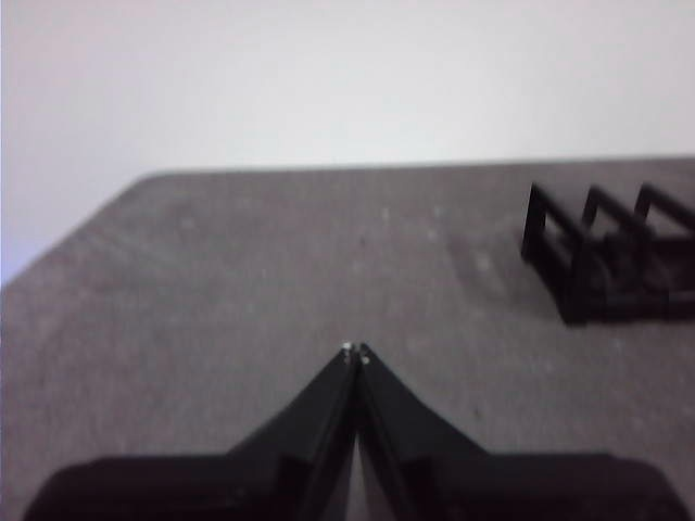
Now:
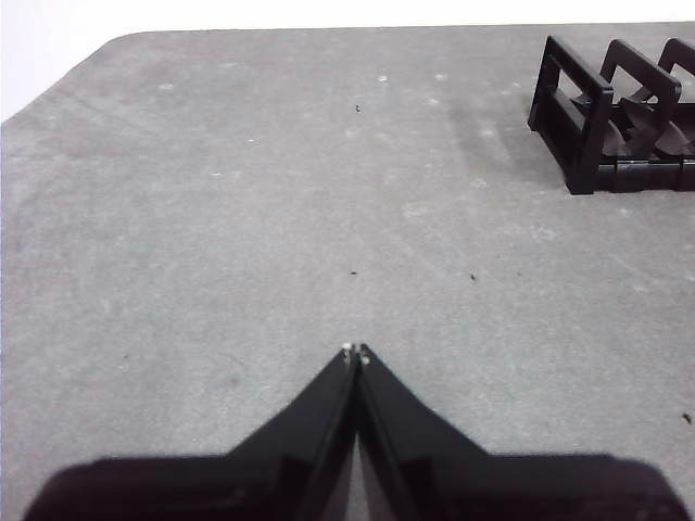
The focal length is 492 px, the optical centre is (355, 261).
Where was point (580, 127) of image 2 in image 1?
[568, 264]
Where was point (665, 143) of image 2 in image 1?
[650, 278]
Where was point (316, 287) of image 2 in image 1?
hidden
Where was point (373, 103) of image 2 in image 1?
[376, 237]
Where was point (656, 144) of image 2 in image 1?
[642, 279]
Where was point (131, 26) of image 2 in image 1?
[159, 167]
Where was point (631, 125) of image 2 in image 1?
[615, 261]
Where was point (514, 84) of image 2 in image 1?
[506, 218]
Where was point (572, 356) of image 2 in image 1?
hidden
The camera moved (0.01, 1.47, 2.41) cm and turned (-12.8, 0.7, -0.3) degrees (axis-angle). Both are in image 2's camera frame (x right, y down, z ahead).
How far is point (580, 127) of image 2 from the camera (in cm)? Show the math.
Match in image 1: (568, 264)
Lens distortion: small
Corrected for the turn = (568, 264) rotated by (12.8, -0.7, 0.3) degrees = (566, 154)
Parallax in y = 154 - 127 = 27 px
Pixels from centre = 154 - 261 = -107 px
Depth = (focal length · move down - pixels from centre · move ahead) / parallax = (492 · 1.47 - (-107) · 2.41) / 27 = (723.24 - (-257.87)) / 27 = 981.11 / 27 = 36.3 cm
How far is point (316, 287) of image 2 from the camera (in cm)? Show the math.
Match in image 1: hidden, so can't triangulate
Depth ≈ 29.9 cm
